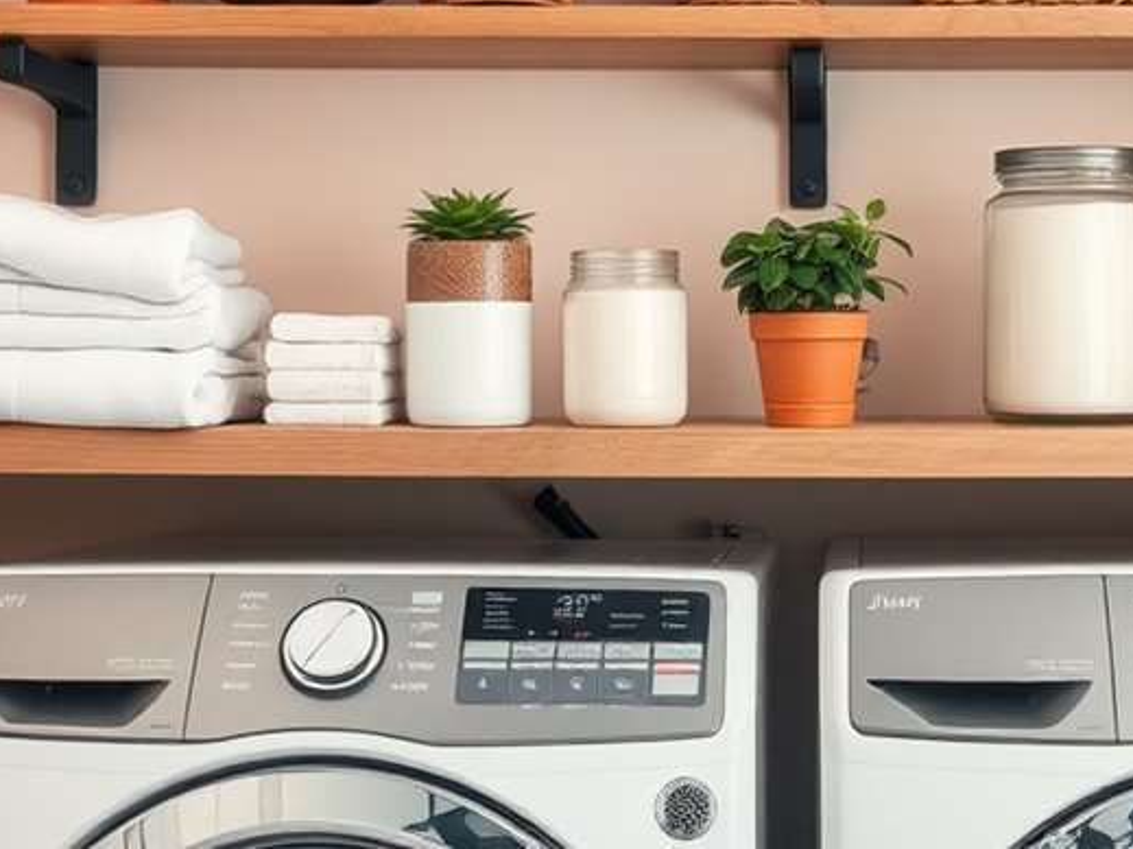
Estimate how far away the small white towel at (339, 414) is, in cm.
167.2
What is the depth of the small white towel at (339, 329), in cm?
168.3
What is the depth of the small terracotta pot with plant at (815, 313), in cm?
167.7
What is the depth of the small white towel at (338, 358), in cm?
168.0
